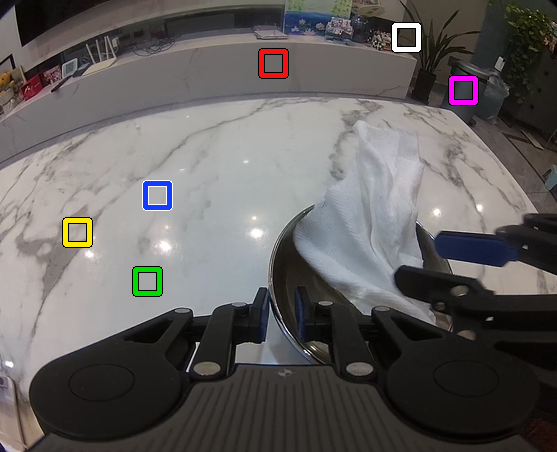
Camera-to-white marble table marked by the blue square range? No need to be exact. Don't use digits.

twenty-eight centimetres

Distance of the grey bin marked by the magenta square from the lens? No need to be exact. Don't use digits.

one hundred twenty-one centimetres

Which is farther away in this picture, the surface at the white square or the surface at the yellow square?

the surface at the white square

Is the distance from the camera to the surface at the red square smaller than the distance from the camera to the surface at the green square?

no

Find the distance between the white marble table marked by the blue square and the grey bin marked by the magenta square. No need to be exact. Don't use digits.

one hundred eighty-four centimetres

